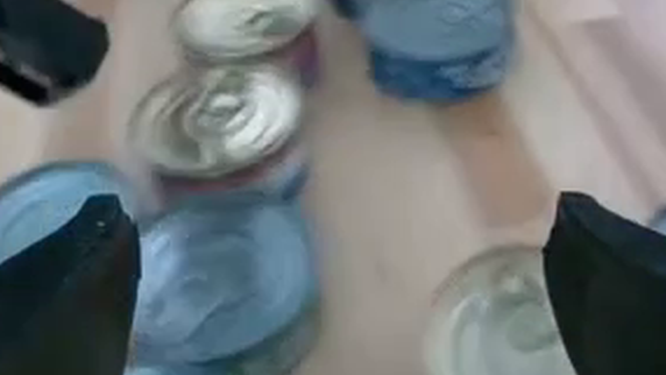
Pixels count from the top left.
- sensor-to-spot at (201, 185) distance (centimetres): 33.7
- sensor-to-spot at (154, 38) distance (centimetres): 49.3
- sensor-to-spot at (485, 105) distance (centimetres): 40.8
- sensor-to-spot at (427, 243) distance (centimetres): 34.7
- sensor-to-spot at (15, 266) distance (centimetres): 8.0
- sensor-to-spot at (124, 241) distance (centimetres): 9.5
- the spot at (154, 264) distance from viewpoint (centimetres): 31.4
- Euclidean the spot at (485, 105)–the spot at (154, 38) (centimetres): 22.5
